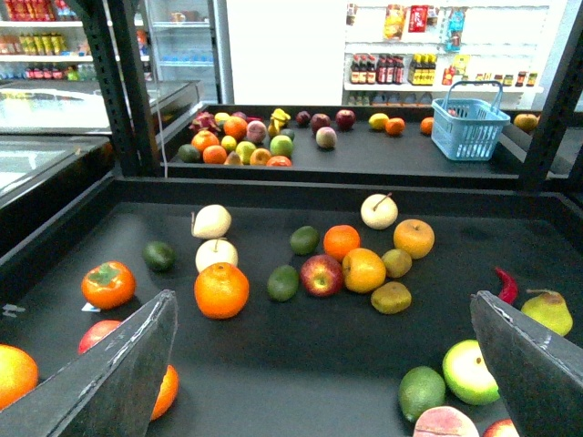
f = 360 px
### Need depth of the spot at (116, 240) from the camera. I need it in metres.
The depth is 0.888 metres.

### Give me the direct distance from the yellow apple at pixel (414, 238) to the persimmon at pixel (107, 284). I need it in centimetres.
That's roughly 63.4 centimetres.

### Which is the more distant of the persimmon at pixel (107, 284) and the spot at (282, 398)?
The persimmon at pixel (107, 284).

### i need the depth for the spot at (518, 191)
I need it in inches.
Its depth is about 42.3 inches.

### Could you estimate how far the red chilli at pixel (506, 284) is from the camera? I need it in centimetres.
Approximately 72.7 centimetres.

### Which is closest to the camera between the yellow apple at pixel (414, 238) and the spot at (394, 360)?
The spot at (394, 360) is closer.

